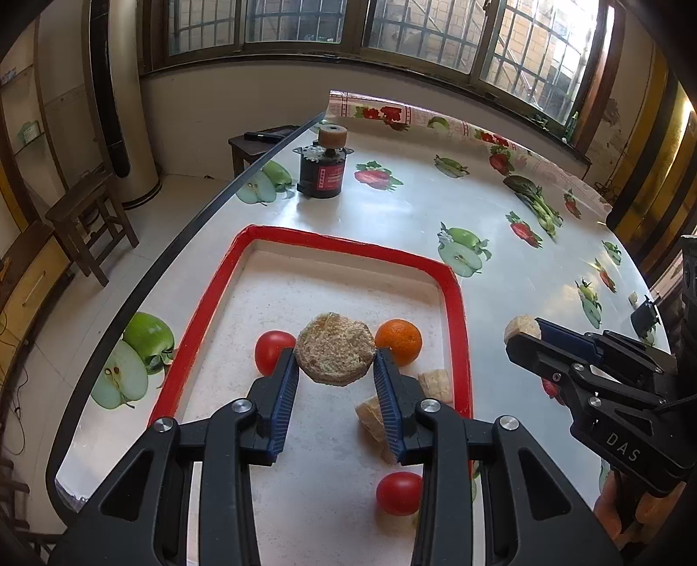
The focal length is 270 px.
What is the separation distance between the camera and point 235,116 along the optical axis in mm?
1273

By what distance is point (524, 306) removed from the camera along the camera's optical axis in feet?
0.870

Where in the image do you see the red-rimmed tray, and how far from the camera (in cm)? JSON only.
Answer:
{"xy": [455, 305], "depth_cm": 22.6}

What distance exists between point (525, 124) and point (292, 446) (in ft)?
5.043

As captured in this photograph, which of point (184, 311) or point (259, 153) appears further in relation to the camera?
point (259, 153)

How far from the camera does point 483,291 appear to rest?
0.272 meters

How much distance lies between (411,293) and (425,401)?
7.16 inches

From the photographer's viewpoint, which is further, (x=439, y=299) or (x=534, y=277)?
(x=534, y=277)

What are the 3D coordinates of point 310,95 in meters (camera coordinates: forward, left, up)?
(1.123, 0.124, 0.979)

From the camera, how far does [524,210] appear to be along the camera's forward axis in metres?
0.421

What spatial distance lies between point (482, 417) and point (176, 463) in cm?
22.3

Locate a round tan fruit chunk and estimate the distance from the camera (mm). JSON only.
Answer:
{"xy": [333, 346], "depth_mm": 111}

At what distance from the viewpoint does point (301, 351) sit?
4.34 inches

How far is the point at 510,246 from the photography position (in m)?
0.333

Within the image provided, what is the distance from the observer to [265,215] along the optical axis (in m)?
0.298

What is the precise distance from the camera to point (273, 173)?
12.97 inches

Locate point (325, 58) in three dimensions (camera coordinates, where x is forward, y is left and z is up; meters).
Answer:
(0.947, 0.045, 1.092)

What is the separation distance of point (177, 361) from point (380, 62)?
1.403m

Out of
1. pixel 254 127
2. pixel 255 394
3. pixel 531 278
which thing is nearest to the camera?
pixel 255 394
